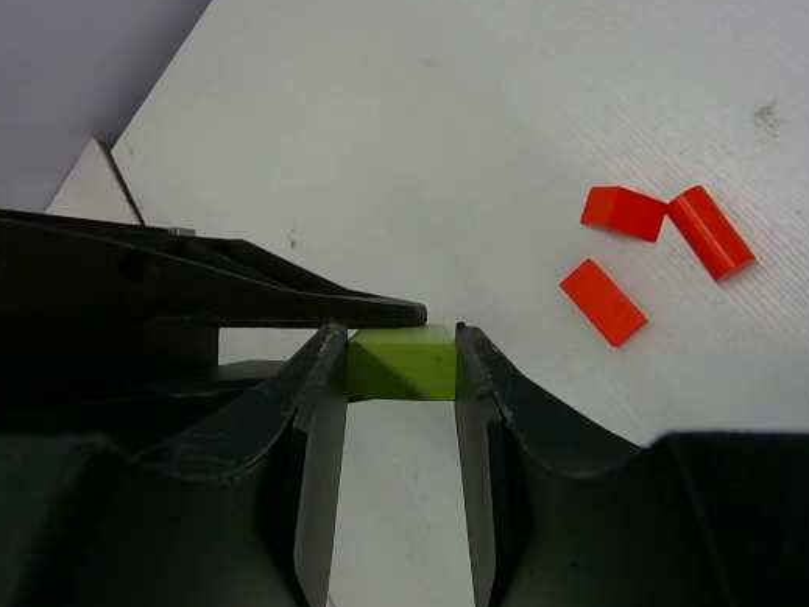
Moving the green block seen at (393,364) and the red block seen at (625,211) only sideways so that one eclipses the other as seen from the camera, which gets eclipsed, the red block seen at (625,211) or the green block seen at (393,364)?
the red block
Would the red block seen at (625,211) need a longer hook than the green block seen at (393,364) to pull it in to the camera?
yes
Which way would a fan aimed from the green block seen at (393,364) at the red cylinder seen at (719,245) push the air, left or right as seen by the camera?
right
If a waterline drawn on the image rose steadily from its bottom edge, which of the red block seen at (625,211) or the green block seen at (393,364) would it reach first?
the green block
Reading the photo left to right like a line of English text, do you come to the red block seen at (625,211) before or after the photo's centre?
after
